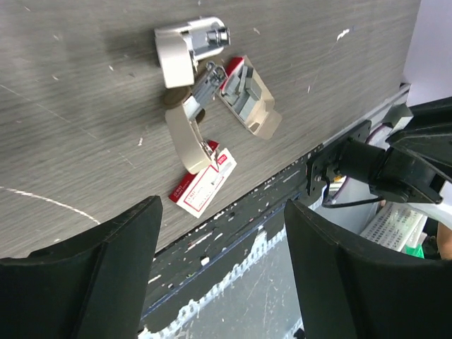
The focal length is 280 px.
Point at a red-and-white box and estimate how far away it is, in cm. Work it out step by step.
Location: (196, 190)
Opposite edges: (183, 208), (226, 149)
Apparent size = sqrt((226 - 183)^2 + (208 - 149)^2) = 73 px
Actual size: about 6.8 cm
Distance = focal length * actual size / apparent size = 280 * 6.8 / 73 = 26.1 cm
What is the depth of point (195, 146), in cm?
17.5
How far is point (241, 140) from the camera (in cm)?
30.0
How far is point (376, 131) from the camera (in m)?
0.557
